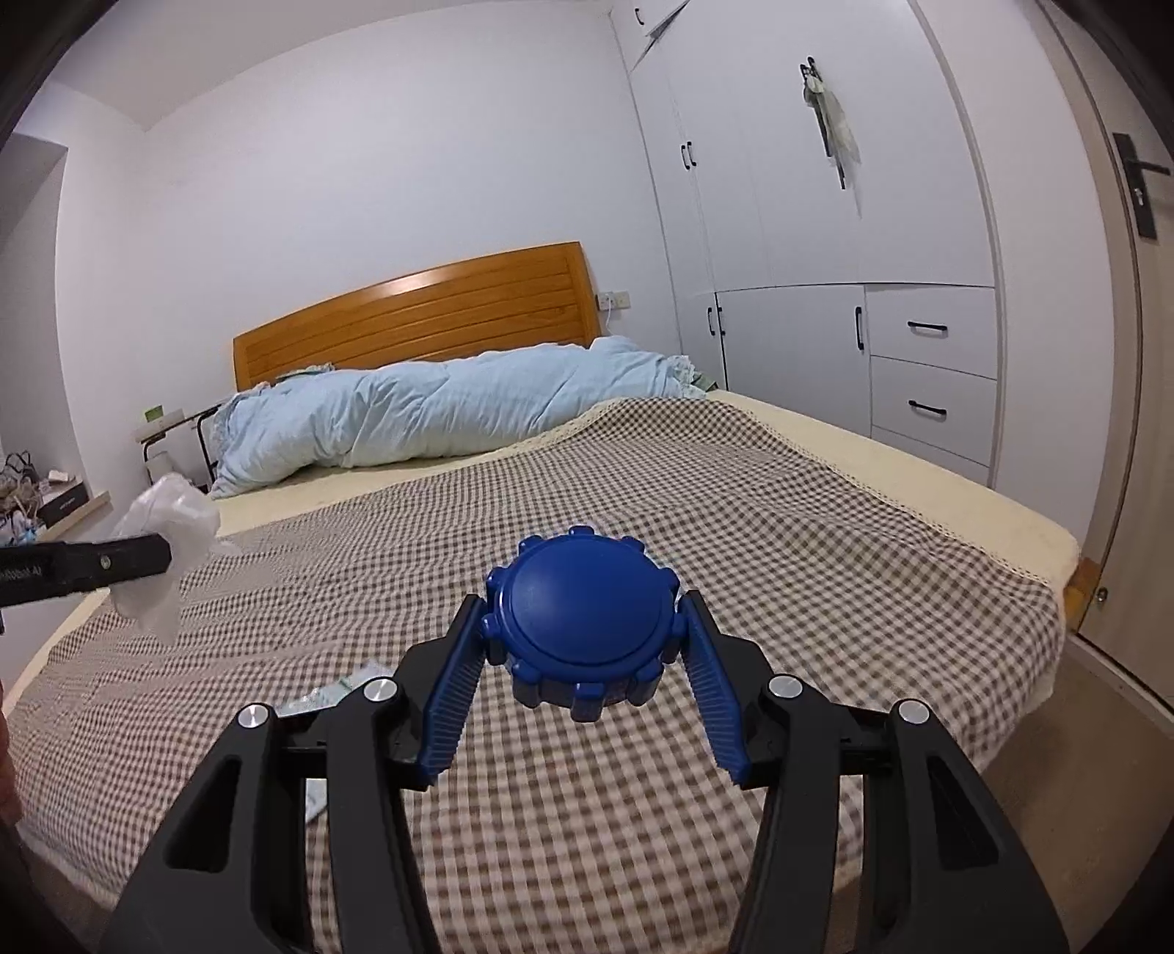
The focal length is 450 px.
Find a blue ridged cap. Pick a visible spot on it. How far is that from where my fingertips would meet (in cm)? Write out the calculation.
Where the fingertips would meet: at (587, 611), depth ≈ 12.9 cm
Blue ridged cap: at (585, 627), depth ≈ 10.2 cm
Forward = object depth − fingertip depth = 10.2 − 12.9 = -2.7 cm
Right of the fingertips ≈ -0.1 cm
Down from the fingertips ≈ -0.4 cm
Distance = √(forward² + right² + down²) = √((-2.7)² + (-0.1)² + (-0.4)²) = 2.7 cm
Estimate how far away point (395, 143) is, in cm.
158.4
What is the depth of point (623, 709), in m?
0.285
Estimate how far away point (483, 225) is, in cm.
182.7
